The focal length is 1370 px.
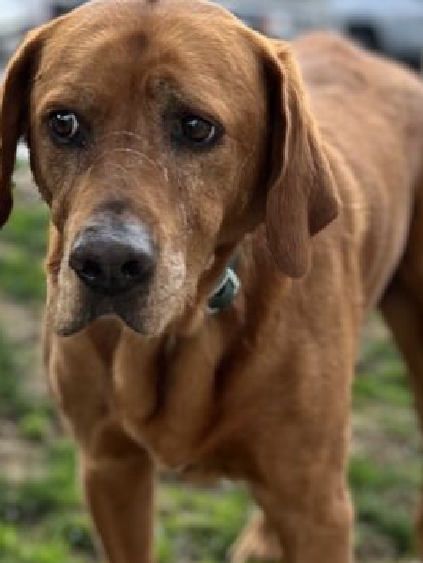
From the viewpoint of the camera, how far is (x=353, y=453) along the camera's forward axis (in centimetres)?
473

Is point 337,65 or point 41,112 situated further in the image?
point 337,65

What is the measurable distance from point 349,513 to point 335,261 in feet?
1.64

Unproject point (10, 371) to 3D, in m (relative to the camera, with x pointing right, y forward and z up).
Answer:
(-0.75, 5.08, -0.34)

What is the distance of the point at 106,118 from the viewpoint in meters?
2.24

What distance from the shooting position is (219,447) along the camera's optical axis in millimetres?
2598

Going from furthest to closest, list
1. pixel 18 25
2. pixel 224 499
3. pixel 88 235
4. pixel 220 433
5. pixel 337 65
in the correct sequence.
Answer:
1. pixel 18 25
2. pixel 224 499
3. pixel 337 65
4. pixel 220 433
5. pixel 88 235

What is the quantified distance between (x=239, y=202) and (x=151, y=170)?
256 millimetres

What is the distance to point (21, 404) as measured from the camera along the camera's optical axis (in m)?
4.82

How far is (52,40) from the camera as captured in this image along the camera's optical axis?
2.37 meters

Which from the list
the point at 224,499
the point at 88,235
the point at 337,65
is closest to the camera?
the point at 88,235

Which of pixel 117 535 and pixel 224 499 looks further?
pixel 224 499

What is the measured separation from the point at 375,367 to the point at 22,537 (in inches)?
81.2

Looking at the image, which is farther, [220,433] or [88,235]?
[220,433]

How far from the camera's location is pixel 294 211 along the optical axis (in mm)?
2365

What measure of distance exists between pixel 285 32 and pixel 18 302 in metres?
11.1

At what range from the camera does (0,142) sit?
8.10ft

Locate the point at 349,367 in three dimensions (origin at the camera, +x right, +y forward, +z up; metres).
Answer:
(0.28, 2.77, -0.17)

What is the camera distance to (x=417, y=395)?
349 centimetres

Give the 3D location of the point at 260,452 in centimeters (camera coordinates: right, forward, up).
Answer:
(9, 259, -32)

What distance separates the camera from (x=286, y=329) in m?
2.58

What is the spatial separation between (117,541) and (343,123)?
1064 mm

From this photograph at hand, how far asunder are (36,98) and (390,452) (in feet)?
9.19
